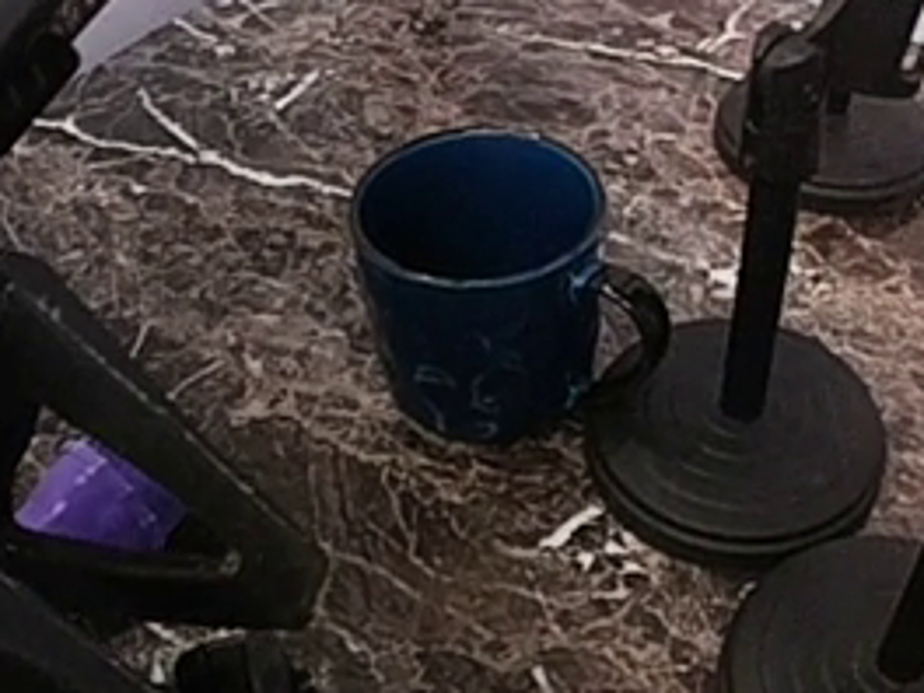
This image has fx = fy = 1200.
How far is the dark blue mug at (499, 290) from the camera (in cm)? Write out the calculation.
True size ~ 11.4 cm
Edges: (424, 139), (563, 417)
Size in pixels = sqrt((563 - 424)**2 + (417 - 139)**2) = 311 px
Distance = focal length * true size / size in pixels = 1200 * 11.4 / 311 = 44.0 cm
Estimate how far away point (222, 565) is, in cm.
20.5
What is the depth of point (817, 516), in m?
0.38
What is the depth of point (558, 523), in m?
0.41
